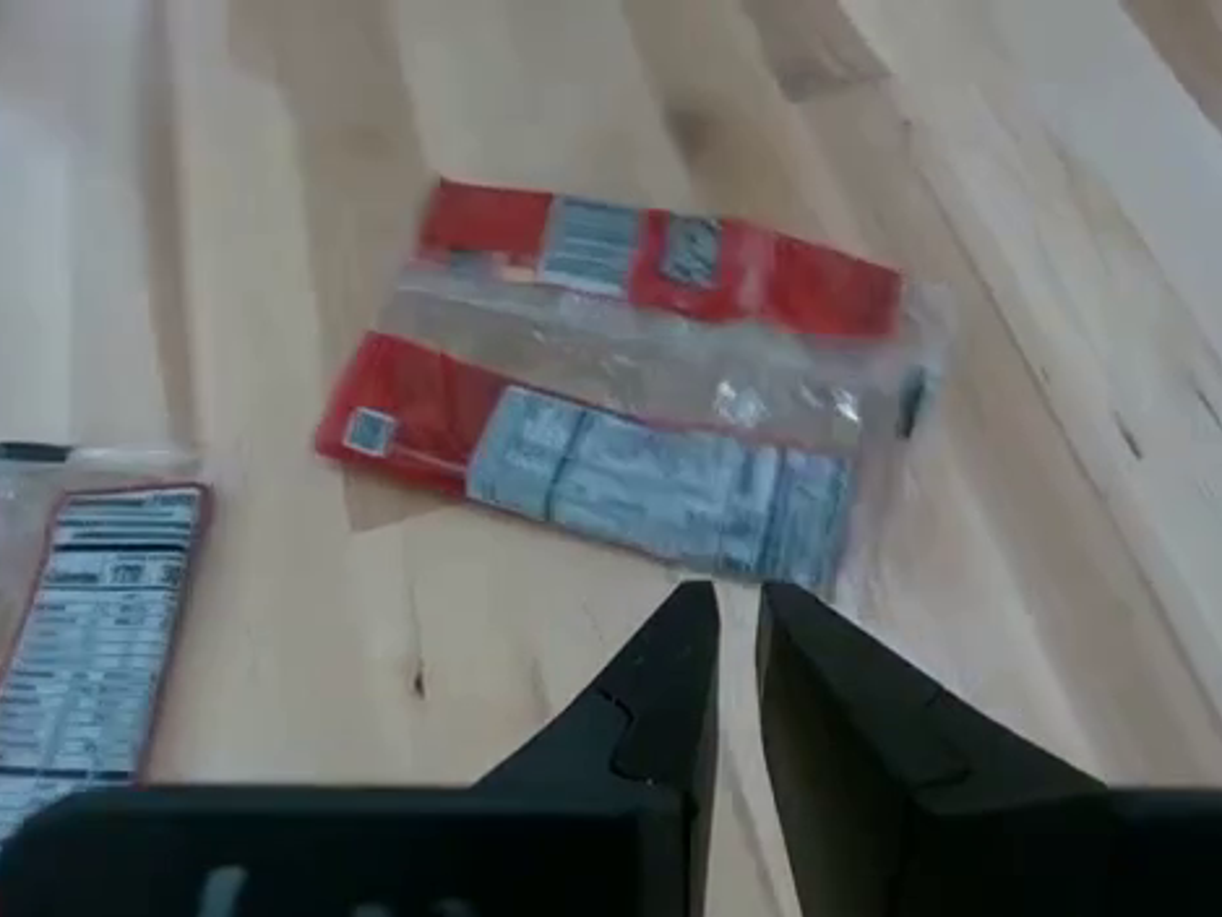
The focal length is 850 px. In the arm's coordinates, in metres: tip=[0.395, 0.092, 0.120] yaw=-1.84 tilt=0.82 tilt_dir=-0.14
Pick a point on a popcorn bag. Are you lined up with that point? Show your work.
Popcorn bag: pixel (639, 373)
Spot straight below the gripper: (760, 753)
Gap right in the image ≈ -0.033 m
Gap up in the image ≈ 0.114 m
Image right, in the arm's axes = (cos(yaw), sin(yaw)) = (cos(-1.84), sin(-1.84)) = (-0.266, -0.964)
Image up, in the arm's axes = (-sin(yaw), cos(yaw)) = (0.964, -0.266)
Move = gap right × image right + gap up × image up = -0.033 × (-0.266, -0.964) + 0.114 × (0.964, -0.266) = (0.119, 0.001) m
Goal = tip + move = (0.395, 0.092) + (0.119, 0.001) = (0.514, 0.093) m
Length of the move = √(0.119² + 0.001²) = 0.119 m
Lined up (within 0.02 m)? 0.119 ≥ 0.02, so no
